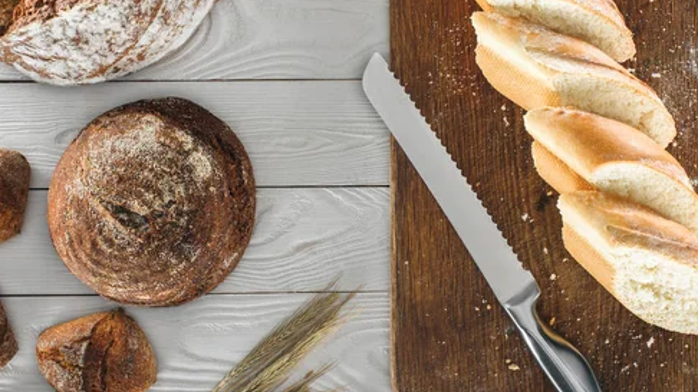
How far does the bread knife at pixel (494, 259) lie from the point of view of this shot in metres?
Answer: 0.793 metres.
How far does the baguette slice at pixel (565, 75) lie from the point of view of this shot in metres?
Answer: 0.723 metres.
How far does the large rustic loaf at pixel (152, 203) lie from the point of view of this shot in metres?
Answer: 0.740 metres.
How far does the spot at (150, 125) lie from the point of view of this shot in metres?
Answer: 0.759 metres.
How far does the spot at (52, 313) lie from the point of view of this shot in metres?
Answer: 0.820 metres.
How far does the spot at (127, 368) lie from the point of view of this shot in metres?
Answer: 0.790 metres.
